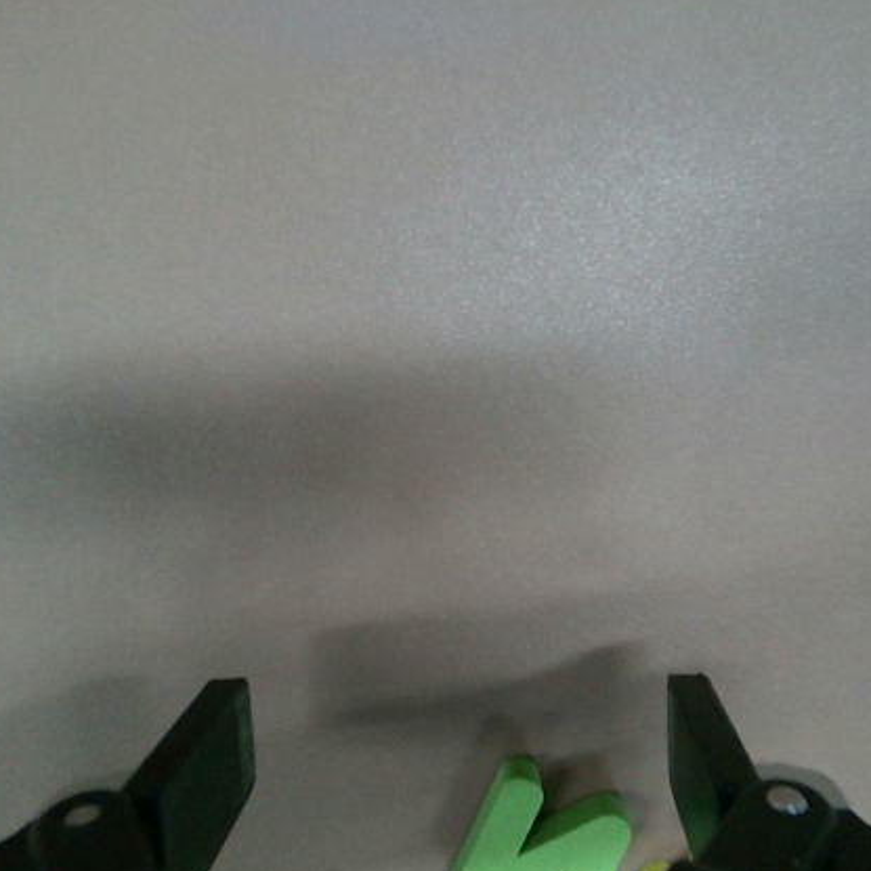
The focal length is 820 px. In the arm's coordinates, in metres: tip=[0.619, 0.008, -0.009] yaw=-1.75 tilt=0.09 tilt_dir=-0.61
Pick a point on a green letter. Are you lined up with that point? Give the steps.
Green letter: pixel (517, 853)
Spot straight below the gripper: (461, 695)
Error right in the picture ≈ 0.010 m
Error up in the picture ≈ -0.028 m
Picture right, in the arm's axes = (cos(yaw), sin(yaw)) = (cos(-1.75), sin(-1.75)) = (-0.178, -0.984)
Picture up, in the arm's axes = (-sin(yaw), cos(yaw)) = (0.984, -0.178)
Move = error right · picture right + error up · picture up = 0.010 · (-0.178, -0.984) + (-0.028) · (0.984, -0.178) = (-0.029, -0.005) m
Goal = tip + move = (0.619, 0.008) + (-0.029, -0.005) = (0.590, 0.003) m
Distance to move = √((-0.029)² + (-0.005)²) = 0.029 m
Lined up (within 0.02 m)? 0.029 ≥ 0.02, so no
